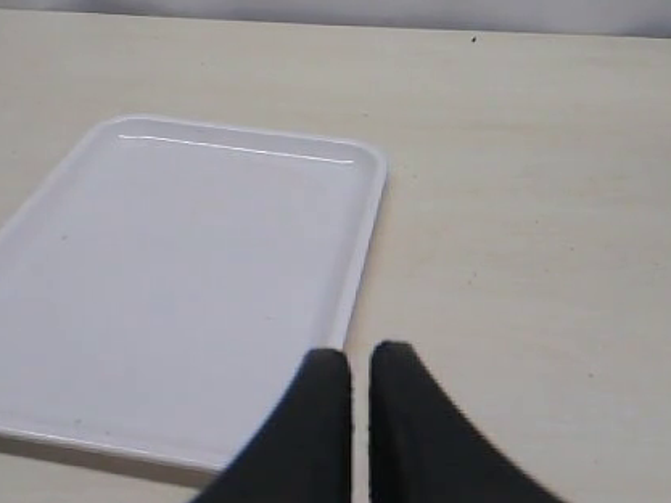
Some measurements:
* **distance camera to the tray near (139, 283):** 40.3 cm.
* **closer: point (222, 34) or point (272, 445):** Point (272, 445).
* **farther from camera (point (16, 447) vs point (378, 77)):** Point (378, 77).
